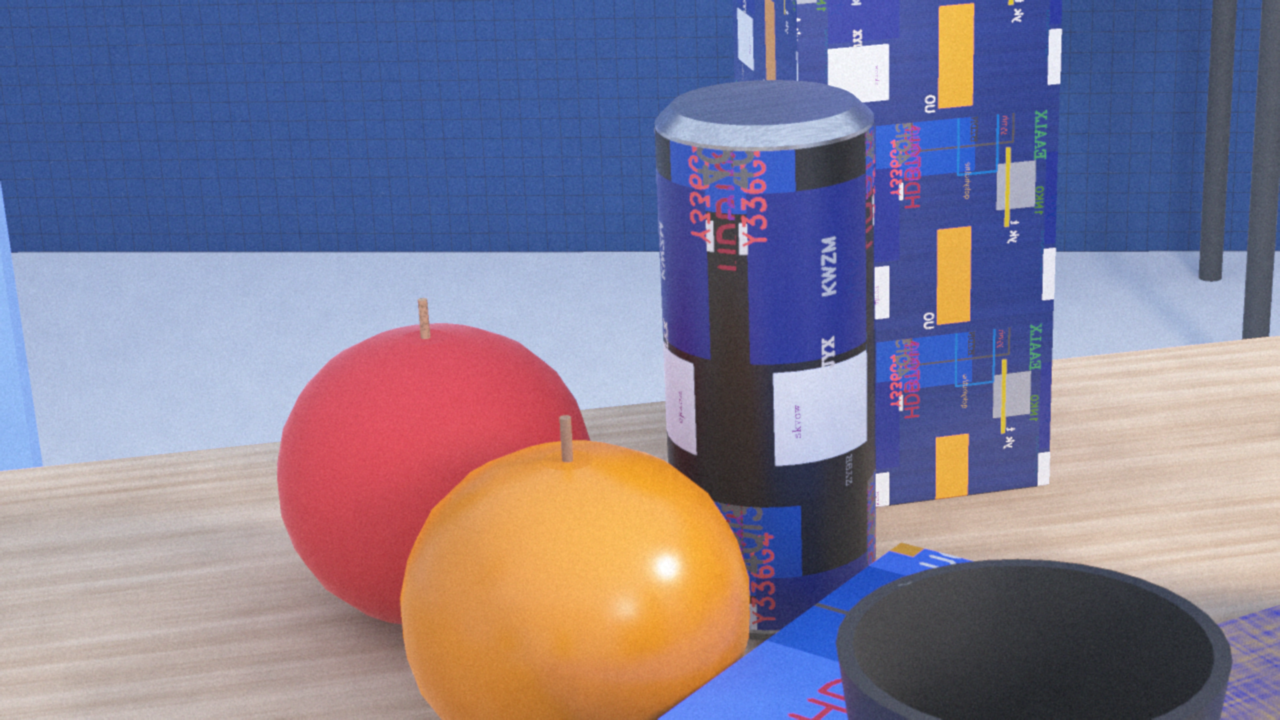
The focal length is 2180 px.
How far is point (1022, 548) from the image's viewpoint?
23.41 inches

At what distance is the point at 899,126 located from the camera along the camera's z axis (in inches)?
23.01

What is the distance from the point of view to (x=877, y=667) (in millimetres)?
398

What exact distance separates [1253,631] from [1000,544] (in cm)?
7.8

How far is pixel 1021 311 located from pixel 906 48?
0.085 m

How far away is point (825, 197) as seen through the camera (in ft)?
1.670

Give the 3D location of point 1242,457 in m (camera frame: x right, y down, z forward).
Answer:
(0.179, 0.029, 0.646)

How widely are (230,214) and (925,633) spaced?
259.0cm

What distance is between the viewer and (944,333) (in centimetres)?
60.8

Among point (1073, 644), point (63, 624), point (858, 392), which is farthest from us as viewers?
point (63, 624)

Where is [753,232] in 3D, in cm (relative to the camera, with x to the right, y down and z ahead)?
(2.7, -3.0, 50.9)

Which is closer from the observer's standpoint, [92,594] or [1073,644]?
[1073,644]

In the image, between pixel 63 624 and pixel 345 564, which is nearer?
pixel 345 564

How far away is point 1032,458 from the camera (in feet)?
2.060

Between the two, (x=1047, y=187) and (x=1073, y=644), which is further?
(x=1047, y=187)

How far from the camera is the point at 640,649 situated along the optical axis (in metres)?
0.456

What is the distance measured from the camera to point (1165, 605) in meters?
0.394

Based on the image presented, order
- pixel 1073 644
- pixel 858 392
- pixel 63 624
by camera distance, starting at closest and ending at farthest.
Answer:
pixel 1073 644, pixel 858 392, pixel 63 624

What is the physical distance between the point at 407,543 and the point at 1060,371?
27.6cm

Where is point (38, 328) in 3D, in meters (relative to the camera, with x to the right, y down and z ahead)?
(-0.739, -0.039, 2.674)

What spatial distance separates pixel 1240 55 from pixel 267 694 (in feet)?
7.669

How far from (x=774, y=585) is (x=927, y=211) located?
0.119 meters

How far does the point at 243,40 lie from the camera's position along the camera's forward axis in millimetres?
2826
